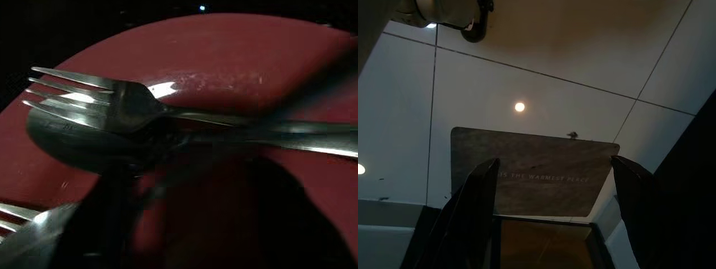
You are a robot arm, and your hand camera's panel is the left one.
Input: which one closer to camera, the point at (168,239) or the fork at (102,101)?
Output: That's the point at (168,239).
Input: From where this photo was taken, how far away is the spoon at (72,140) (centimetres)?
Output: Its depth is about 11.3 cm.
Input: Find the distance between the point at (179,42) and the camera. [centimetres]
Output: It's about 13.2 cm away.
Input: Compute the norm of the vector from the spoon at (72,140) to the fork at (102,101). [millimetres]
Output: ~20 mm
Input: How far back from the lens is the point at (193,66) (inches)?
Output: Roughly 5.0 in from the viewpoint.
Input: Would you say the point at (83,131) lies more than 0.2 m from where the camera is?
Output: No
